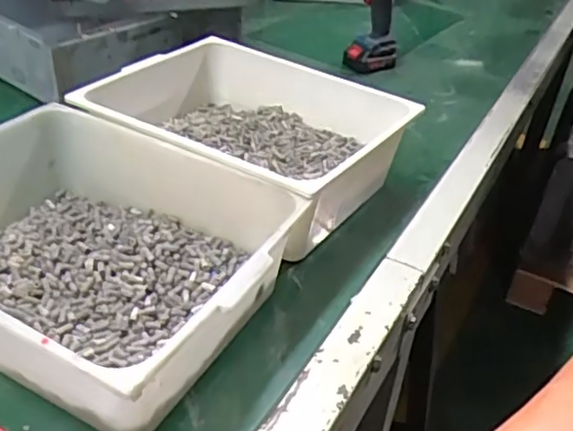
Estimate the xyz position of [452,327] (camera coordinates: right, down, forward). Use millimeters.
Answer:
(479, 321, 1736)

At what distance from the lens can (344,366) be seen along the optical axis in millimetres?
556

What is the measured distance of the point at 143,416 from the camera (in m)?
0.478

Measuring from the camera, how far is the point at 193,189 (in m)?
0.664

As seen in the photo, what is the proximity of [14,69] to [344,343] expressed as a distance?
75.4 centimetres

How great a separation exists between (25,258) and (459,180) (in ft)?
1.850

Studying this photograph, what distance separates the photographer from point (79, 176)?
73.4 cm

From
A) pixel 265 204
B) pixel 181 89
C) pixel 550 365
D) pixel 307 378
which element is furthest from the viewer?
pixel 550 365

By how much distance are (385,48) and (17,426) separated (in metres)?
0.915

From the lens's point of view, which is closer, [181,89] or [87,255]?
[87,255]

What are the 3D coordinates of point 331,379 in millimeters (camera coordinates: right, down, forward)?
(40, 148, 544)

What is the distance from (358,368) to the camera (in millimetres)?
558

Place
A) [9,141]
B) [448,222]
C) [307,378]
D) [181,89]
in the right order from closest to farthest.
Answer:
[307,378] → [9,141] → [448,222] → [181,89]

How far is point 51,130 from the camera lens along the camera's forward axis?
709 mm

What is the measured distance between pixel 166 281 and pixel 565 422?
0.395 m

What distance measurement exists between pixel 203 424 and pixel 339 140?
1.497 ft

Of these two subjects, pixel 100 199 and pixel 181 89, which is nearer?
pixel 100 199

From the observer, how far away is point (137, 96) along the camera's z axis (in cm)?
83.3

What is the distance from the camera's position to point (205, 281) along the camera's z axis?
1.987 feet

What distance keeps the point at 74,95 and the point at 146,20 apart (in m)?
0.362

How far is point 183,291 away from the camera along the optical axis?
0.601 metres

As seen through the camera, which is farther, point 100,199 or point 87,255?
point 100,199

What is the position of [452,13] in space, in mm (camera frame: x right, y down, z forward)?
(420, -509, 1522)
